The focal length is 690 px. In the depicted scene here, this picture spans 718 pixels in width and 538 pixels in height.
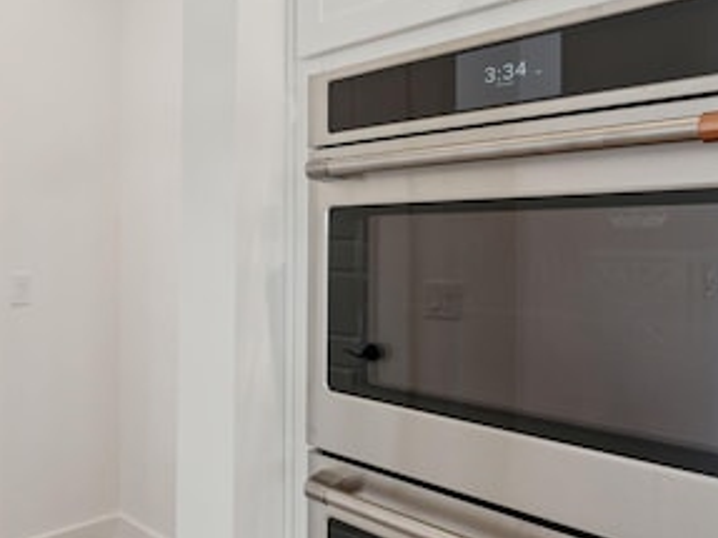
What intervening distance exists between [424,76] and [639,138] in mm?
357

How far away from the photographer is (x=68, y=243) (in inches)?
102

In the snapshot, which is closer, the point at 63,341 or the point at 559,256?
the point at 559,256

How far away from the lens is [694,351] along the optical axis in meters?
0.91

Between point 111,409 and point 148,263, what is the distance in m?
0.65

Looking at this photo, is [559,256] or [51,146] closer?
[559,256]

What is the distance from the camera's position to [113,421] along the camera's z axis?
279cm

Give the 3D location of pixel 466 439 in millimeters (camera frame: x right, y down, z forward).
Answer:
(147, 252, 1097)

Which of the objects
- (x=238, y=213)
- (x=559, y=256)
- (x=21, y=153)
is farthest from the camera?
(x=21, y=153)

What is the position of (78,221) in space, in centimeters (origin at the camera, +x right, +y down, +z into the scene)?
(-114, -19, 262)

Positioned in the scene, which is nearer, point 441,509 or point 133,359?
point 441,509

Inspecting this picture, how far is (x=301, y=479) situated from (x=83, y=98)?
1.95m

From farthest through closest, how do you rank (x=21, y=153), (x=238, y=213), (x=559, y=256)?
1. (x=21, y=153)
2. (x=238, y=213)
3. (x=559, y=256)

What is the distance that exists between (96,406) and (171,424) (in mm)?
368

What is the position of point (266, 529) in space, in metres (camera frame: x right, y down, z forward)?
(-0.18, 0.49, 1.32)

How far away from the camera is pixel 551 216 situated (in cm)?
101

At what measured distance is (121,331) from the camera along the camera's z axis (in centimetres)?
279

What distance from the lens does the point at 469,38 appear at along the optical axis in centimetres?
109

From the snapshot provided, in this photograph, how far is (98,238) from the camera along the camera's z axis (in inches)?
107

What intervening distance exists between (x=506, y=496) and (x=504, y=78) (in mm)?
599

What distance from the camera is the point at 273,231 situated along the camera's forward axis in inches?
51.7

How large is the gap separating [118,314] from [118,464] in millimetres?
629

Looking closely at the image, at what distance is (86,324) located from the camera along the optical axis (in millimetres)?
2667
